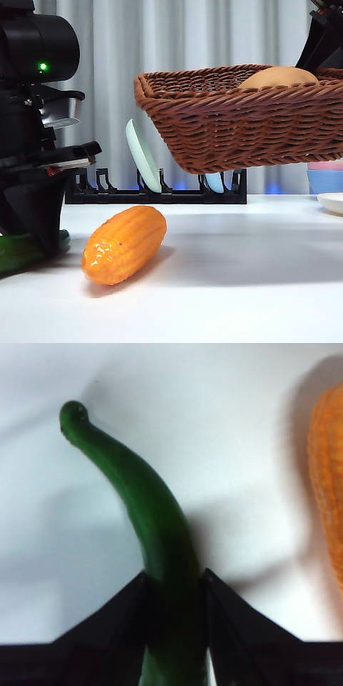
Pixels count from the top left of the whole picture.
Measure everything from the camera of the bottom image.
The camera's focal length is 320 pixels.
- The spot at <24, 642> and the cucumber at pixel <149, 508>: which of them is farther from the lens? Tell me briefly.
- My answer is the spot at <24, 642>.
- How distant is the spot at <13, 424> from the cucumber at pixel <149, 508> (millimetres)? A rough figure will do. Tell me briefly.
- Around 69 millimeters.
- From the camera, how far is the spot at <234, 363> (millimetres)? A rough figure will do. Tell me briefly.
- It's 139 millimeters away.
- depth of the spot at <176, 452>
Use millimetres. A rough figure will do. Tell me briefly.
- The camera is 140 millimeters from the spot at <176, 452>.
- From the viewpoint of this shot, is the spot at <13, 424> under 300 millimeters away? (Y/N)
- Y
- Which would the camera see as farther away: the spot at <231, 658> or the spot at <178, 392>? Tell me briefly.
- The farther one is the spot at <178, 392>.
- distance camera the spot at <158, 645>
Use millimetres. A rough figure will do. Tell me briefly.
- The camera is 111 millimeters from the spot at <158, 645>.
